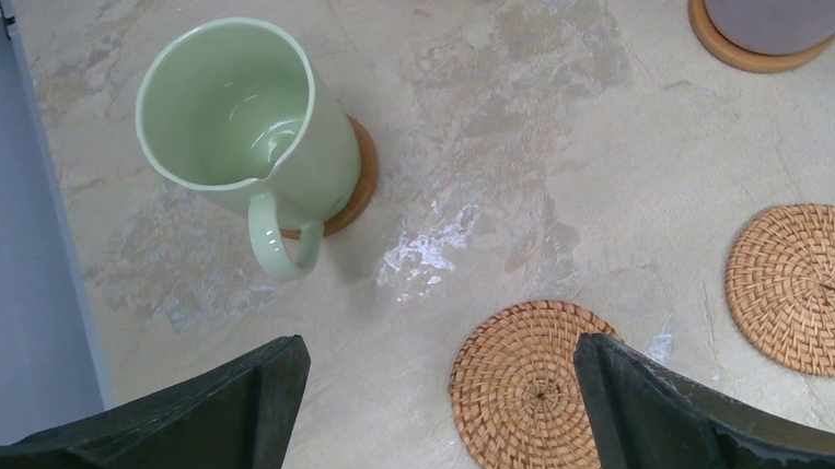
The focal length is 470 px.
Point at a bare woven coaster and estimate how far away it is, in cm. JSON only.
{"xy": [820, 273], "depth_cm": 25.9}
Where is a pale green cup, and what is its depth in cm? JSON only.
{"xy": [243, 126], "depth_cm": 27.5}
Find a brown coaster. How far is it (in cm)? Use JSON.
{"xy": [742, 59], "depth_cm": 28.4}
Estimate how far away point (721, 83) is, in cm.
29.0
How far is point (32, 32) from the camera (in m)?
0.35
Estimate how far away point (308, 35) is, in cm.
32.6
